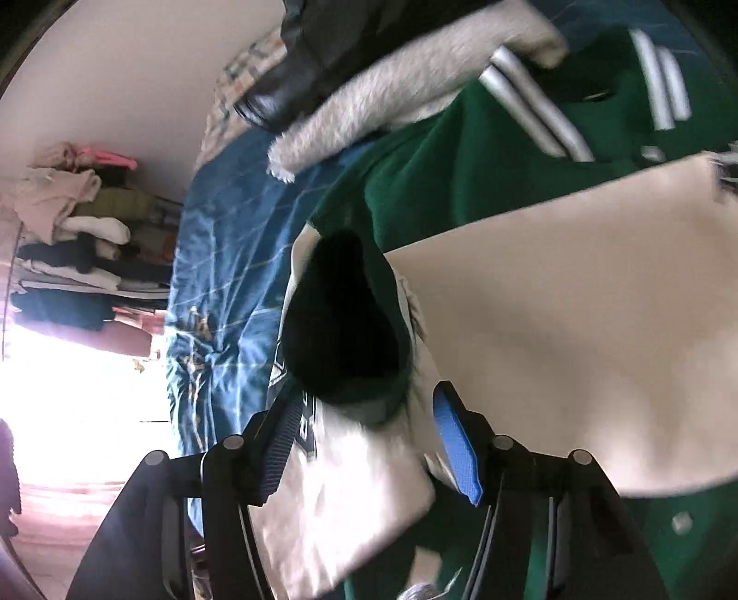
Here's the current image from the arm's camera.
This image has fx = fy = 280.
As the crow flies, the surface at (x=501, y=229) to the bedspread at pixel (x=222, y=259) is 40 centimeters.
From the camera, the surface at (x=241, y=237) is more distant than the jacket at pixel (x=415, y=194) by 19 centimeters.
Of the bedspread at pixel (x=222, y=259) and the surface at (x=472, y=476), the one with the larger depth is the bedspread at pixel (x=222, y=259).
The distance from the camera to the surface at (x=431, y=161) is 18 centimeters.
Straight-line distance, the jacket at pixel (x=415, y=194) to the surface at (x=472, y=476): 18 centimeters.
